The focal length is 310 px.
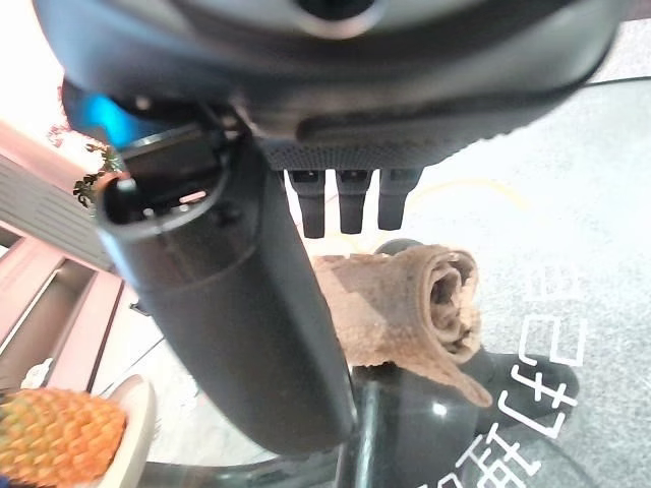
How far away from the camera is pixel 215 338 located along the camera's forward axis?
0.058 metres

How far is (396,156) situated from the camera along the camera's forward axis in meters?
0.066

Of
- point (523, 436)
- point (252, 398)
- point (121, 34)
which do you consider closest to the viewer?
point (121, 34)

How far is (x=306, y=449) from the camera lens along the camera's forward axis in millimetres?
79

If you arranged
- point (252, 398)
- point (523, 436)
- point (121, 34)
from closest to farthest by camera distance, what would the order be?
point (121, 34)
point (252, 398)
point (523, 436)

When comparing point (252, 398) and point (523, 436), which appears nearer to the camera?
point (252, 398)

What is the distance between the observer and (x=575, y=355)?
12.8cm

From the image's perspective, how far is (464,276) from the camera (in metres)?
0.159

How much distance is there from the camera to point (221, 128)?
53 mm

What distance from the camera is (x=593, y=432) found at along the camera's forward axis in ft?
0.367

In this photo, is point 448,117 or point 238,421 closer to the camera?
point 448,117

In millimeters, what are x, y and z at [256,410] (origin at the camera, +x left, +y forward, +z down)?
(15, 69, 36)

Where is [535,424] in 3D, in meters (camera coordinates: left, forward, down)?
(-0.088, 0.125, 0.071)

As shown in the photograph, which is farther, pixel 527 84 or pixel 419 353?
pixel 419 353

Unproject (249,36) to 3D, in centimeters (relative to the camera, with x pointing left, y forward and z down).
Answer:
(1.0, 4.0, -2.8)

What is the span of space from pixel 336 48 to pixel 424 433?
17.3 cm

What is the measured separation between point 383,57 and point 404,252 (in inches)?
4.19

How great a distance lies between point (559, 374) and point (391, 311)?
0.245 ft

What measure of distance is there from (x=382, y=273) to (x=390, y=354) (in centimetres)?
3.6

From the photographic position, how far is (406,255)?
13.9 cm

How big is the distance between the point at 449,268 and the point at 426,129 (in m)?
0.103

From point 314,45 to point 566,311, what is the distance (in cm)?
15.7

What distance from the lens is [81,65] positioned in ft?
0.143
